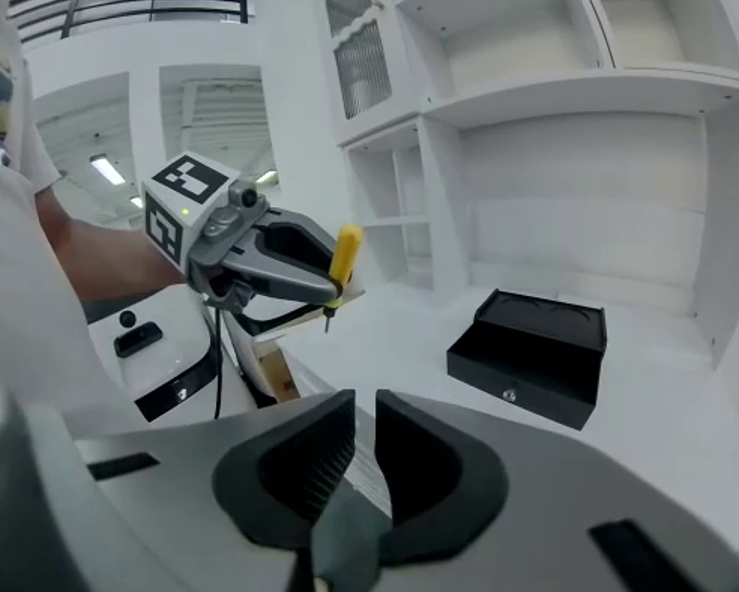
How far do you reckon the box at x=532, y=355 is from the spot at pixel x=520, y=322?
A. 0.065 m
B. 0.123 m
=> A. 0.065 m
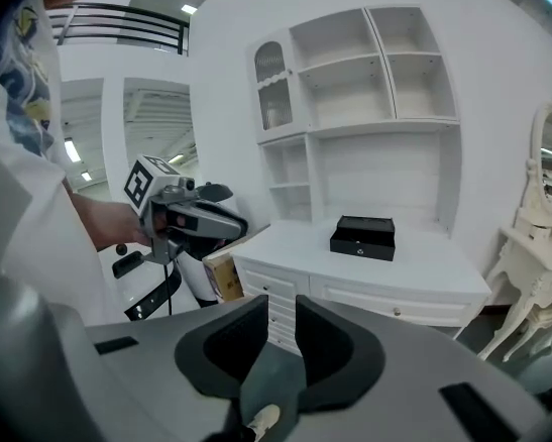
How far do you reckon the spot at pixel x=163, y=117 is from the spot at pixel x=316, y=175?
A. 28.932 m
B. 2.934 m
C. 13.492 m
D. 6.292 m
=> B. 2.934 m
